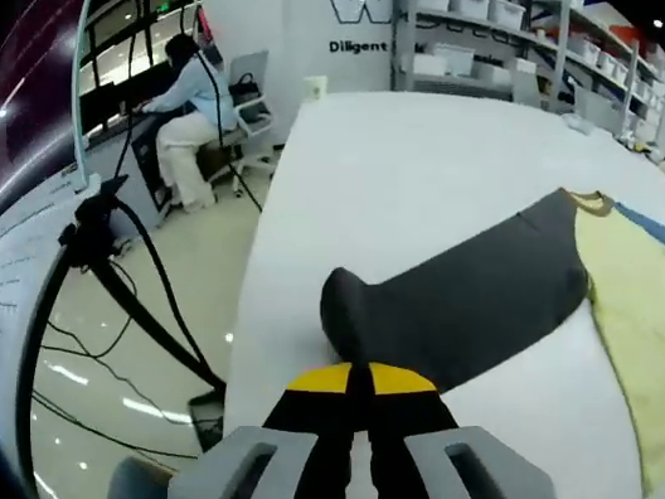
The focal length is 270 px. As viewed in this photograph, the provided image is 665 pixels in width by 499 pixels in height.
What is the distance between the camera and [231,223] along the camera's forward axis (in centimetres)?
161.6

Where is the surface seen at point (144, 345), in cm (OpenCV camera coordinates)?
(-93.8, 46.7, 101.1)

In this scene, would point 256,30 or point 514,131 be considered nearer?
point 514,131

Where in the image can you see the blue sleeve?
[661, 229]

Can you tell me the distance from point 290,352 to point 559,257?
0.29m

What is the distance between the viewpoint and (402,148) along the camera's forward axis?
0.44 metres

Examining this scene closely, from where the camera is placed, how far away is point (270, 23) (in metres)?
1.57

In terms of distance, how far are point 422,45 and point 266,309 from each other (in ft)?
8.92

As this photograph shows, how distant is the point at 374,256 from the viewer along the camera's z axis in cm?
25.7

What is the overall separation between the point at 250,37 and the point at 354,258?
235.1cm

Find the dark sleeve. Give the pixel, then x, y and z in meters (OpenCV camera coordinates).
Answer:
(460,308), at (0.104, 0.049, 0.199)

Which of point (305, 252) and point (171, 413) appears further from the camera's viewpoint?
point (171, 413)

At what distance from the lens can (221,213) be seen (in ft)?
5.60

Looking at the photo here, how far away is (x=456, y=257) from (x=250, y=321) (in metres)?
0.20

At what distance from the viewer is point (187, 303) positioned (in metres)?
1.19

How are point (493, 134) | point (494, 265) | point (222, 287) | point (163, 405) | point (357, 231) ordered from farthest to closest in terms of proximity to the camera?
1. point (222, 287)
2. point (163, 405)
3. point (493, 134)
4. point (357, 231)
5. point (494, 265)

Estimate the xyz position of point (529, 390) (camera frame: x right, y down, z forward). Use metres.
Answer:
(0.143, 0.108, 0.139)

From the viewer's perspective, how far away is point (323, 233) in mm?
288

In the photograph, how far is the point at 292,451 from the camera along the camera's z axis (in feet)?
0.18
